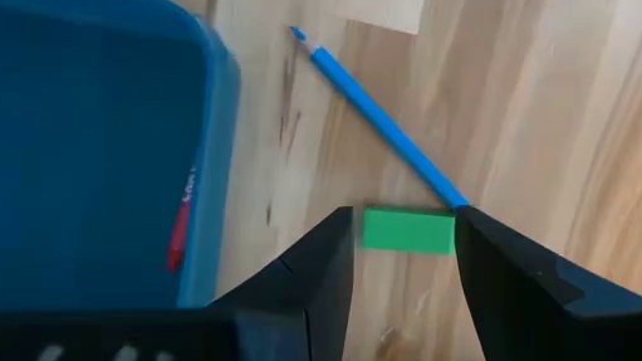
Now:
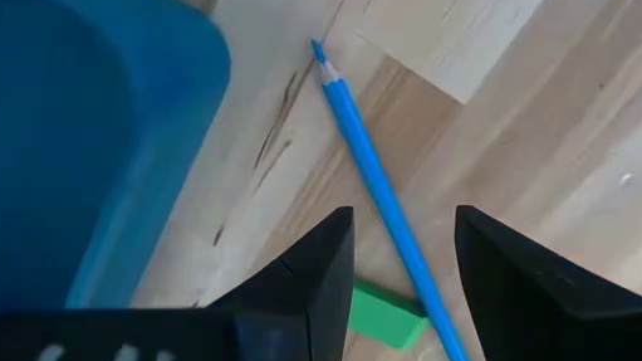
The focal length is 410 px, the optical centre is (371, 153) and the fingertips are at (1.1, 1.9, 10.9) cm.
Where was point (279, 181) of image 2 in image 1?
[302, 148]
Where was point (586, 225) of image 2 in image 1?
[542, 94]
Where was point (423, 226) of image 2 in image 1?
[426, 140]
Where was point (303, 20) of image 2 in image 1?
[279, 16]
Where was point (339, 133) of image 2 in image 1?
[336, 91]
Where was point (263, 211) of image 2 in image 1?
[297, 178]
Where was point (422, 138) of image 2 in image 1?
[397, 71]
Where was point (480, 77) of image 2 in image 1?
[419, 12]
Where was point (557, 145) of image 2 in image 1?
[493, 41]
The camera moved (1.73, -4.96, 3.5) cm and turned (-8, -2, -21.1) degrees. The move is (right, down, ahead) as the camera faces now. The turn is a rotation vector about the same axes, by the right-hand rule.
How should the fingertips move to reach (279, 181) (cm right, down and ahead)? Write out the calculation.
Match in image 1: (302, 148)
Lens distortion: small
Without the rotation = (302, 148) rotated by (8, 2, 21.1) degrees = (332, 69)
Parallax in y = 69 - 181 = -112 px
Pixels from centre = 69 - 153 = -84 px
Depth = (focal length * move down - pixels from centre * move ahead) / parallax = (410 * (-4.96) - (-84) * 3.5) / (-112) = (-2033.6 - (-294)) / (-112) = -1739.6 / (-112) = 15.5 cm
Right of the camera = (x - centre x) * depth / focal length = (279 - 371) * 15.5 / 410 = -3.5 cm
Down from the camera = (y - centre y) * depth / focal length = (181 - 153) * 15.5 / 410 = 1.1 cm
Offset = (right, down, depth) - fingertips = (-3.5, 1.1, 15.5) - (1.1, 1.9, 10.9) = (-4.6, -0.8, 4.6) cm
Would closing now pinch that exact spot? no
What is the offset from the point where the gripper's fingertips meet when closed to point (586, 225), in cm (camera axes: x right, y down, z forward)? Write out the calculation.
Match in image 1: (542, 94)
Lens distortion: small
Without the rotation = (542, 94) rotated by (8, 2, 21.1) degrees = (583, 105)
Parallax in y = 105 - 225 = -120 px
Pixels from centre = 105 - 153 = -48 px
Depth = (focal length * move down - pixels from centre * move ahead) / parallax = (410 * (-4.96) - (-48) * 3.5) / (-120) = (-2033.6 - (-168)) / (-120) = -1865.6 / (-120) = 15.5 cm
Right of the camera = (x - centre x) * depth / focal length = (586 - 371) * 15.5 / 410 = 8.1 cm
Down from the camera = (y - centre y) * depth / focal length = (225 - 153) * 15.5 / 410 = 2.7 cm
Offset = (right, down, depth) - fingertips = (8.1, 2.7, 15.5) - (1.1, 1.9, 10.9) = (7.0, 0.8, 4.6) cm
Would closing now pinch that exact spot? no
